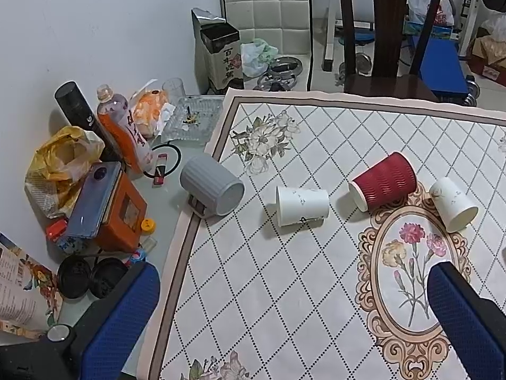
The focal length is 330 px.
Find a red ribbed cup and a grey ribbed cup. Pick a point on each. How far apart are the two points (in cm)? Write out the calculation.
Red ribbed cup: pixel (385, 181), depth ≈ 56.0 cm
Grey ribbed cup: pixel (212, 185), depth ≈ 56.3 cm
Offset in the image plane ≈ 30.5 cm
Depth offset = 56.3 - 56.0 = 0.3 cm
Total distance = √(offset in the image plane² + depth offset²) = √(30.5² + 0.3²) = 30.5 cm
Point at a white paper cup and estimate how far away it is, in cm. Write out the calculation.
Pixel: (302, 207)
Edges: (275, 206), (329, 204)
Apparent size = √((329 - 275)² + (206 - 204)²) = 54 px
Actual size ≈ 9.5 cm
Distance from the camera = focal length × actual size / apparent size = 330 × 9.5 / 54 = 58.1 cm
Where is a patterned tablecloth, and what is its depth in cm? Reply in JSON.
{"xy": [289, 302], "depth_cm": 50.1}
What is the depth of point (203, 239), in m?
0.58
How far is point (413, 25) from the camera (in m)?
1.88
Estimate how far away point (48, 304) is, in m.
0.45
